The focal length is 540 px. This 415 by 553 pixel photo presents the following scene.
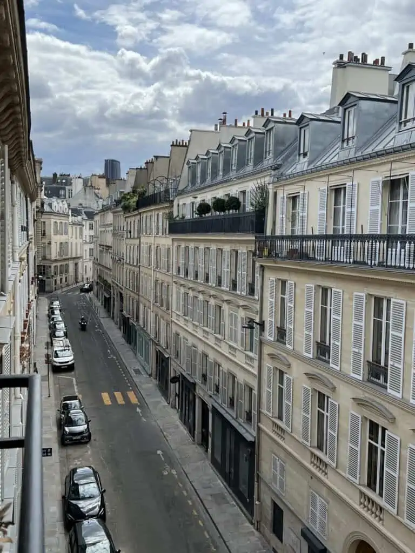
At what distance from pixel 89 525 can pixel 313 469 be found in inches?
328

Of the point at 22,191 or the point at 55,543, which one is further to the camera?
the point at 22,191

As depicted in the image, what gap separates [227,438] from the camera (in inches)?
1042

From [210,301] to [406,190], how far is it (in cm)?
1635

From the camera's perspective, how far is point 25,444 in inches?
93.3

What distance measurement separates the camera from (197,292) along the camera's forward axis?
106 ft

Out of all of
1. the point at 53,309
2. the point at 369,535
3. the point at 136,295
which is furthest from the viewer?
the point at 53,309

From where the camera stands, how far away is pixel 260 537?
2180cm

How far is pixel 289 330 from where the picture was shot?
65.4ft

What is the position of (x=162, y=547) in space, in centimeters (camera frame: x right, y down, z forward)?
(-172, 1047, 2097)

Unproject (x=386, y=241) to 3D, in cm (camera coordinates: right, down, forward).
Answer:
(470, -92, 1432)

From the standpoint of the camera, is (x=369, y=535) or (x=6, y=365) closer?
(x=6, y=365)

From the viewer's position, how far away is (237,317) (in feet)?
84.5

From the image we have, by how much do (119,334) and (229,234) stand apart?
37.8 meters

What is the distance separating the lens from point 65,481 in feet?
81.0

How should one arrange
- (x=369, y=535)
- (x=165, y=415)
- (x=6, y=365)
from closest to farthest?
(x=6, y=365) → (x=369, y=535) → (x=165, y=415)

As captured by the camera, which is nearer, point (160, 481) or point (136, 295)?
point (160, 481)

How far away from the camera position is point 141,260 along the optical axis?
1976 inches

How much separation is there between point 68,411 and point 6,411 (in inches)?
857

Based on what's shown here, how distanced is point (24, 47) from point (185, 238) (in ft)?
85.6

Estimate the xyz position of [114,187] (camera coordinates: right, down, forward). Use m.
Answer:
(-13.24, -12.63, 77.25)

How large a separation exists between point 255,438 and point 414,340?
1115 centimetres

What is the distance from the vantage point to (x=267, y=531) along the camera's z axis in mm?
21438
